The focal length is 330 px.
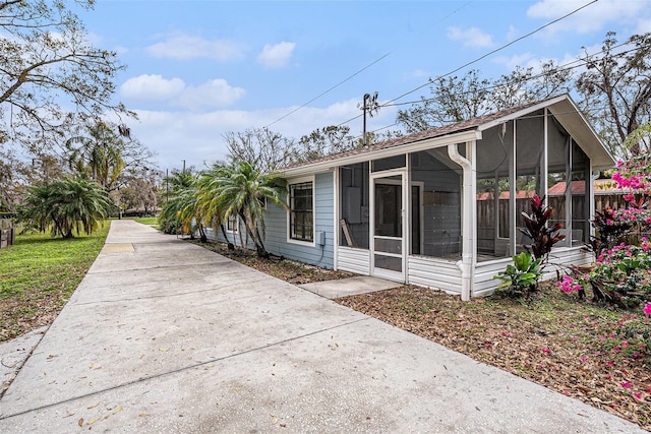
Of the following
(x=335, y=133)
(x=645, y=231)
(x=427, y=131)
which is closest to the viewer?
(x=645, y=231)

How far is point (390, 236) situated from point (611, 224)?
13.4 ft

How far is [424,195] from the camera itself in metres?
7.16

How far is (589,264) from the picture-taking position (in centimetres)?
720

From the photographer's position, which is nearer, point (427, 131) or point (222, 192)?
point (427, 131)

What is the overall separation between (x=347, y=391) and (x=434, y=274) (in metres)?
3.26

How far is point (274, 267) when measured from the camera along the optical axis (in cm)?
757

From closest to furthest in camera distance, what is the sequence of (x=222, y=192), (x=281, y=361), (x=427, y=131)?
(x=281, y=361) → (x=427, y=131) → (x=222, y=192)

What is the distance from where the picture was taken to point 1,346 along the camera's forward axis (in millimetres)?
3289

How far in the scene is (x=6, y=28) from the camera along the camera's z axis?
16.8 ft

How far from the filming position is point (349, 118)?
18.9m

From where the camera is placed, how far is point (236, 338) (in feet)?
11.2

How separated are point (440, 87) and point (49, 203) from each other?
61.0 feet

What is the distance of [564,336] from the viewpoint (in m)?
3.42

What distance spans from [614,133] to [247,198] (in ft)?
51.8

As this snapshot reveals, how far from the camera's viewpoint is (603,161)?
7453 mm

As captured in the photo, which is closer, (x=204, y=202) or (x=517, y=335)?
(x=517, y=335)

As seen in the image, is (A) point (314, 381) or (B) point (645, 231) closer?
(A) point (314, 381)

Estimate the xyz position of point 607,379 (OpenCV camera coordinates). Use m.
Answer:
(2.17, 1.25, 2.55)

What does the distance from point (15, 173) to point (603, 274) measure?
446 inches

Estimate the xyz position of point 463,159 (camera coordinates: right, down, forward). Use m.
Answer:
(1.95, -0.82, 4.68)

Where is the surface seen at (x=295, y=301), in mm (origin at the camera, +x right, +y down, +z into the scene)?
(-435, 1223, 4793)

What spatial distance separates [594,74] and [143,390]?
1774 cm
